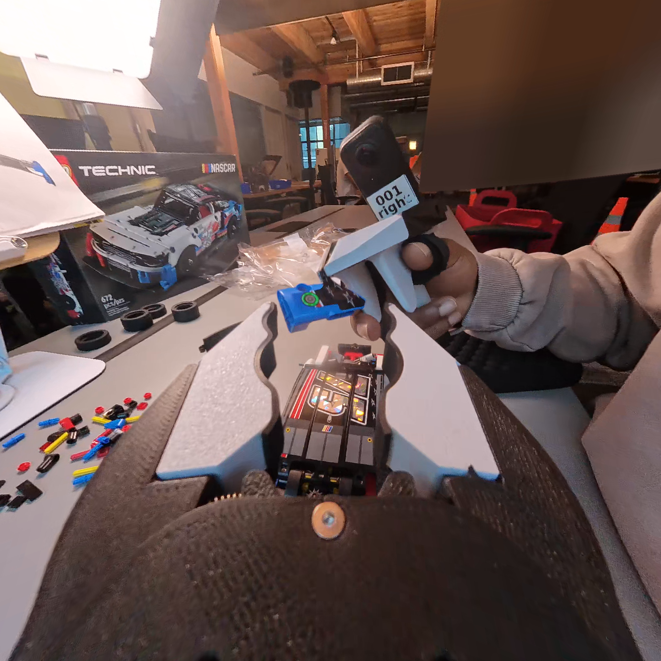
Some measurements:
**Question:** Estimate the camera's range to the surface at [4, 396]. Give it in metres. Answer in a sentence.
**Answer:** The distance between the lens and the surface at [4, 396] is 0.320 m.

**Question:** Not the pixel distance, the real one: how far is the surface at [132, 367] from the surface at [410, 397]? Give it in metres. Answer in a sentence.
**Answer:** The surface at [132, 367] and the surface at [410, 397] are 0.415 m apart.

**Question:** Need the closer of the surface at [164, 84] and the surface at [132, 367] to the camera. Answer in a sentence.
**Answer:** Looking at the surface at [164, 84] and the surface at [132, 367], what sits nearer the lens is the surface at [132, 367].

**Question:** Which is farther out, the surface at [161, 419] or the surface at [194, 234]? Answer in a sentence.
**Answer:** Looking at the surface at [161, 419] and the surface at [194, 234], the one further back is the surface at [194, 234].

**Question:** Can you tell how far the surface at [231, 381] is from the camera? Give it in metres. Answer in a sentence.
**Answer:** From the lens, the surface at [231, 381] is about 0.085 m away.

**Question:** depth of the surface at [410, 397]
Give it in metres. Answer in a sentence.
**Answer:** In camera coordinates, the surface at [410, 397] has a depth of 0.080 m.

